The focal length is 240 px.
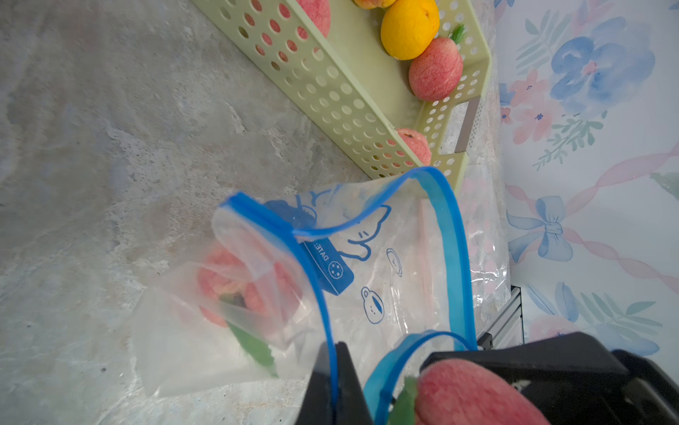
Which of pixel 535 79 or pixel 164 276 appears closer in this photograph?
pixel 164 276

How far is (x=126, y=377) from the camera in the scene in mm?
158

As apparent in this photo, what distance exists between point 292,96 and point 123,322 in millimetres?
207

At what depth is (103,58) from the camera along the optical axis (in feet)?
0.490

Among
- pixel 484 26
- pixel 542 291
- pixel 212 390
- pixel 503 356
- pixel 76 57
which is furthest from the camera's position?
pixel 542 291

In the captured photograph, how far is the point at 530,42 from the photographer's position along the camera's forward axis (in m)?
0.514

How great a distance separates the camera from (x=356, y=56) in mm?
275

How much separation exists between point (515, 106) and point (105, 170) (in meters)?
0.728

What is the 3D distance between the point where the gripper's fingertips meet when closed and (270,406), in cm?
17.7

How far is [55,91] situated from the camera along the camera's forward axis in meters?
0.137

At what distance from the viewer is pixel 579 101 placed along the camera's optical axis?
1.563 ft

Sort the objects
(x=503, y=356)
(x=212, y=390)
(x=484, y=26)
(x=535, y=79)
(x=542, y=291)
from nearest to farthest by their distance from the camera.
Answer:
1. (x=503, y=356)
2. (x=212, y=390)
3. (x=484, y=26)
4. (x=535, y=79)
5. (x=542, y=291)

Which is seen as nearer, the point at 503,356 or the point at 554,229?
the point at 503,356

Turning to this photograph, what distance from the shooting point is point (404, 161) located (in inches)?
9.02

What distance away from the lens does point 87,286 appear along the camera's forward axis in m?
0.146

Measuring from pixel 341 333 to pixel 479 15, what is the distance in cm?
59.6

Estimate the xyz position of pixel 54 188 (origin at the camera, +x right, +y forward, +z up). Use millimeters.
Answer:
(-163, 137, 15)

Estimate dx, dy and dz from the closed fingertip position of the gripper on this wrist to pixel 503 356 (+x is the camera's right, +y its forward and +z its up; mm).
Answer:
(75, 10, -8)

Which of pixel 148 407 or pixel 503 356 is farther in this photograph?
pixel 148 407

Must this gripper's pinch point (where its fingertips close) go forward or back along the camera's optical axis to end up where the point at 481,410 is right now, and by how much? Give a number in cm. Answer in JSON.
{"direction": "back", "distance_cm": 1.8}

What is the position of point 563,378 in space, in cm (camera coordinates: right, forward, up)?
(9.9, 10.3, -6.5)

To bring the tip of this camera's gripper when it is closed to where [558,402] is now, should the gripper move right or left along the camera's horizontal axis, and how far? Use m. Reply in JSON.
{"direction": "right", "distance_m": 0.106}

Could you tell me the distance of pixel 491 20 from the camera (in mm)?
504

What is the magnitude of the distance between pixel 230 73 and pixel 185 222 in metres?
0.117

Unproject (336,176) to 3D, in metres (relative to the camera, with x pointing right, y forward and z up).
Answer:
(0.002, 0.261, 0.041)

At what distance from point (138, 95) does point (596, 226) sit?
0.752 meters
